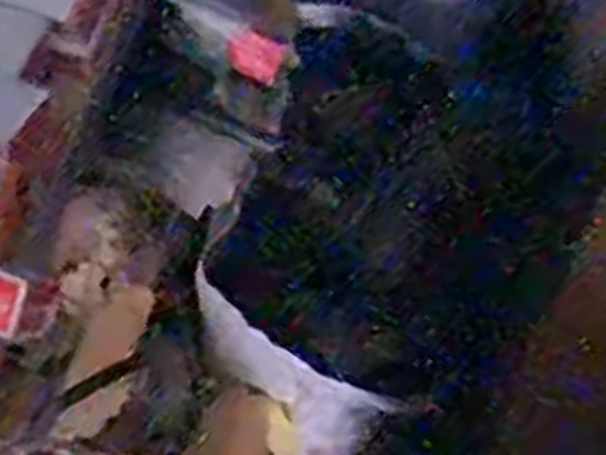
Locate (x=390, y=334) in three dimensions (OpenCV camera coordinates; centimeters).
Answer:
(6.6, 8.1, 80.4)

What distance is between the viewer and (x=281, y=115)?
83.9cm

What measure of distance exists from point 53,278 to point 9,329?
0.247m

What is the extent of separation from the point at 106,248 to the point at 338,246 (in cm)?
19.6

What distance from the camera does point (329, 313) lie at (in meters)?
0.806

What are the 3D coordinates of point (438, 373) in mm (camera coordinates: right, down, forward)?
(101, 109, 794)

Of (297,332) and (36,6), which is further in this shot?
(297,332)

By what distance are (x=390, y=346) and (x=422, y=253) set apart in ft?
0.245

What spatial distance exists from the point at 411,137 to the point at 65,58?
341 mm

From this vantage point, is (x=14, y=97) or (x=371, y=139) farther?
(x=371, y=139)

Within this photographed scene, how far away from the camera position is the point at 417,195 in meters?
0.805

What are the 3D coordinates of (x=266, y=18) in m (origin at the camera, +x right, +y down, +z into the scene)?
(-0.031, -0.175, 0.875)

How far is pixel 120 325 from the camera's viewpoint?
698mm

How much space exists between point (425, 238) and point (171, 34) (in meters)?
0.252

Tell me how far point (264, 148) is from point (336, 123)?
0.221ft

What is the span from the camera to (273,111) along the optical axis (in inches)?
33.01

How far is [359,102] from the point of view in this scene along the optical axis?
850 mm

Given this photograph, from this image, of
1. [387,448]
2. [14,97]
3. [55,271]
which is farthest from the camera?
[387,448]

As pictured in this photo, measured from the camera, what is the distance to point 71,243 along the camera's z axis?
0.689 meters

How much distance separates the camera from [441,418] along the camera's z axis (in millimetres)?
786

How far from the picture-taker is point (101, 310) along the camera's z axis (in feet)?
2.277

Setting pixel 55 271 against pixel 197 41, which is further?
pixel 197 41

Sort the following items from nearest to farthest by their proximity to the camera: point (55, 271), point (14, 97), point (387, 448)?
point (14, 97) → point (55, 271) → point (387, 448)
